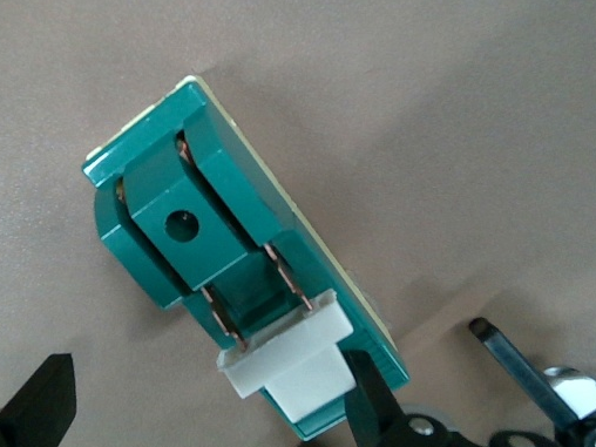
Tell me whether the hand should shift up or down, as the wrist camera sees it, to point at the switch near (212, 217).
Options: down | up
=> up
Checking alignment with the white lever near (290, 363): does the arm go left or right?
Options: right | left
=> right
